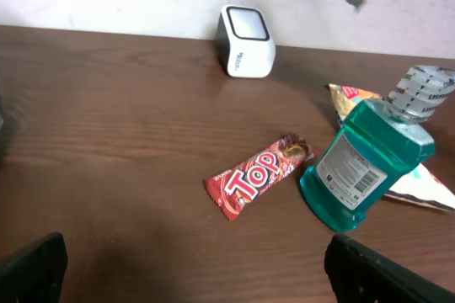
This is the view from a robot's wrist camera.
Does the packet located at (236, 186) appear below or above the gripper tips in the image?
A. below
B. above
B.

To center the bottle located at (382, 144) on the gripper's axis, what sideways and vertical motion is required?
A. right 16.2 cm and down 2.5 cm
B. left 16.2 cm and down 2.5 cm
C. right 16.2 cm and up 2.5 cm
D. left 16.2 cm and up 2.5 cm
A.

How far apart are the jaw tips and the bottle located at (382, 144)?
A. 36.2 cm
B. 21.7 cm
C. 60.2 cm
B.

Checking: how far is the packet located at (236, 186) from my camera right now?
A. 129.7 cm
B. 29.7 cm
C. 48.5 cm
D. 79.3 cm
B.

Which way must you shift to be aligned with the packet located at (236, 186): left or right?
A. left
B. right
B.

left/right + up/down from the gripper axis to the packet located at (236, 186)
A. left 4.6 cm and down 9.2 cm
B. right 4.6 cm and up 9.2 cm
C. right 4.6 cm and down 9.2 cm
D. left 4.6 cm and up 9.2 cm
C.

